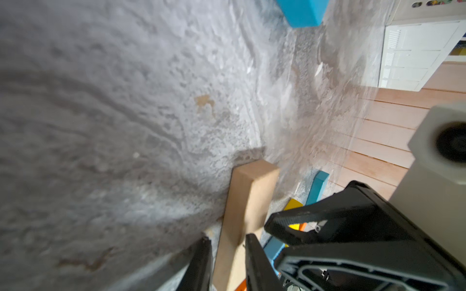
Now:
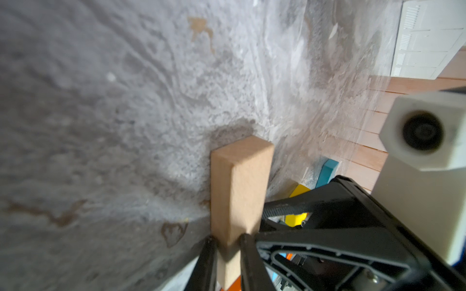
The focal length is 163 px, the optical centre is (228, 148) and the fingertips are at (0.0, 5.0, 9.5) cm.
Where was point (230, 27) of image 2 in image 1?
[228, 94]
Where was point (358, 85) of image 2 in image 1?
[345, 103]
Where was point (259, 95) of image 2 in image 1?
[252, 136]
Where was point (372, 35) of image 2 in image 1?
[357, 60]
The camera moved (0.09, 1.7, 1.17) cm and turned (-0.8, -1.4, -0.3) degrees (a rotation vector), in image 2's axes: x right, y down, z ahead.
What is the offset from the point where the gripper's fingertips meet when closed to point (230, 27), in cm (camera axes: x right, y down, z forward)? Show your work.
Match in image 1: (228, 94)
Lens distortion: small
Corrected for the turn = (228, 94) rotated by (0.8, 1.4, 0.3) degrees = (232, 91)
Parallax in y = 91 − 27 = 64 px
Pixels from centre = 91 − 148 = -57 px
Depth = (focal length × move down − pixels from centre × move ahead) / parallax = (163 × 1.7 − (-57) × 1.17) / 64 = (277.1 − (-66.69)) / 64 = 343.79 / 64 = 5.4 cm
Right of the camera ≈ 0.0 cm
Down from the camera ≈ -3.7 cm
Offset = (right, down, depth) − fingertips = (0.0, -3.7, 5.4) − (0.0, 5.0, 9.5) = (0.0, -8.7, -4.1) cm
Would closing now pinch that exact spot? no
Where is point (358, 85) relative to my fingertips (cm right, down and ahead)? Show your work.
Match in image 1: (345, 103)
Lens distortion: small
Corrected for the turn = (345, 103) rotated by (0.8, 1.4, 0.3) degrees = (352, 100)
Parallax in y = 100 − 85 = 15 px
Pixels from centre = 100 − 148 = -48 px
Depth = (focal length × move down − pixels from centre × move ahead) / parallax = (163 × 1.7 − (-48) × 1.17) / 15 = (277.1 − (-56.16)) / 15 = 333.26 / 15 = 22.2 cm
Right of the camera ≈ 17.7 cm
Down from the camera ≈ -8.1 cm
Offset = (right, down, depth) − fingertips = (17.7, -8.1, 22.2) − (0.0, 5.0, 9.5) = (17.7, -13.1, 12.7) cm
Would closing now pinch that exact spot? no
